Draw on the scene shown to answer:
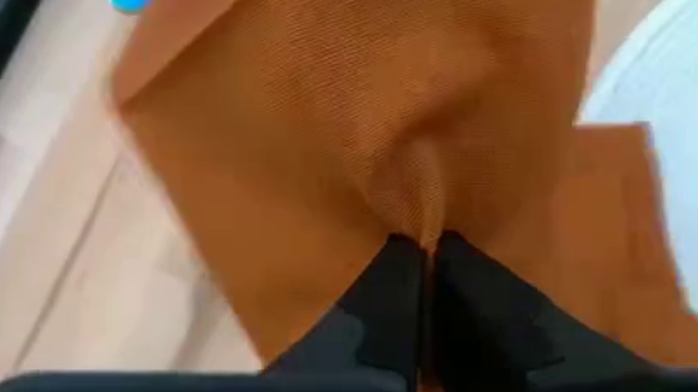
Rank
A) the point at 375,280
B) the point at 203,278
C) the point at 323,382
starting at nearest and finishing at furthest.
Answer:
the point at 323,382
the point at 375,280
the point at 203,278

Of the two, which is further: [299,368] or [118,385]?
[299,368]

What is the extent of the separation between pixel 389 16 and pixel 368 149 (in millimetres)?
25

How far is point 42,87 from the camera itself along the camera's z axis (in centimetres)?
33.6

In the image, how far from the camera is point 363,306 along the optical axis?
74mm

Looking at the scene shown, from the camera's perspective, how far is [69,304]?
1.048 feet

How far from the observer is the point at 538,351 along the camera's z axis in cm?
6.1

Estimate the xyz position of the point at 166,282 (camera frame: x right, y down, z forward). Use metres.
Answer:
(-0.098, 0.046, 0.309)

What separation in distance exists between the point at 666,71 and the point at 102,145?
0.30m

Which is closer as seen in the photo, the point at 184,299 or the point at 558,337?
the point at 558,337

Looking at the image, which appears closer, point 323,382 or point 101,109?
point 323,382

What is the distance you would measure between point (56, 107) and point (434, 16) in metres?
0.30

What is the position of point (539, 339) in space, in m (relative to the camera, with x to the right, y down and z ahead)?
(0.022, 0.016, 0.064)

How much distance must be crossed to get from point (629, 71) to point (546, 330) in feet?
0.80

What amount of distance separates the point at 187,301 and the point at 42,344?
89 mm

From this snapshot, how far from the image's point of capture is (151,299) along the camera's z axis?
31.0 cm

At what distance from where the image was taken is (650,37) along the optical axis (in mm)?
266

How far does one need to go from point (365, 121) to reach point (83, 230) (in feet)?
0.88

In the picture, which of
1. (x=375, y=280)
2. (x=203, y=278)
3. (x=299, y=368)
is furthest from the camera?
(x=203, y=278)

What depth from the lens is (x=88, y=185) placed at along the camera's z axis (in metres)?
0.32

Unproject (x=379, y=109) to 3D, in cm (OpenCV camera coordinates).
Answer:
(0.6, -1.6, 10.2)

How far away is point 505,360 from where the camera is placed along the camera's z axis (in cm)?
6.3

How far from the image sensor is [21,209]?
33.1cm
